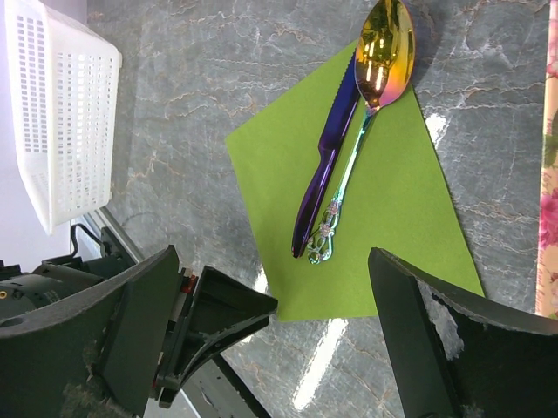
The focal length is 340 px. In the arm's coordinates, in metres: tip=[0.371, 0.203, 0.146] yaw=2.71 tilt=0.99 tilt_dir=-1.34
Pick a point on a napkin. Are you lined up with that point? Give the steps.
Napkin: pixel (398, 211)
Going straight down, the gripper lands at: (400, 218)
Gap right in the picture ≈ -0.001 m
Gap up in the picture ≈ 0.005 m
Picture right, in the arm's axes = (cos(yaw), sin(yaw)) = (cos(2.71), sin(2.71)) = (-0.908, 0.418)
Picture up, in the arm's axes = (-sin(yaw), cos(yaw)) = (-0.418, -0.908)
Move = gap right × picture right + gap up × picture up = -0.001 × (-0.908, 0.418) + 0.005 × (-0.418, -0.908) = (-0.001, -0.005) m
Goal = tip + move = (0.371, 0.203) + (-0.001, -0.005) = (0.370, 0.198) m
Distance to move = √((-0.001)² + (-0.005)²) = 0.005 m
Lined up (within 0.02 m)? 0.005 < 0.02, so yes
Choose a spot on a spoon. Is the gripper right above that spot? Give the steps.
Spoon: pixel (384, 60)
Going straight down, the gripper lands at: (400, 218)
Gap right in the picture ≈ -0.001 m
Gap up in the picture ≈ 0.103 m
Picture right, in the arm's axes = (cos(yaw), sin(yaw)) = (cos(2.71), sin(2.71)) = (-0.908, 0.418)
Picture up, in the arm's axes = (-sin(yaw), cos(yaw)) = (-0.418, -0.908)
Move = gap right × picture right + gap up × picture up = -0.001 × (-0.908, 0.418) + 0.103 × (-0.418, -0.908) = (-0.042, -0.094) m
Goal = tip + move = (0.371, 0.203) + (-0.042, -0.094) = (0.329, 0.109) m
Distance to move = √((-0.042)² + (-0.094)²) = 0.103 m
Lined up (within 0.02 m)? 0.103 ≥ 0.02, so no
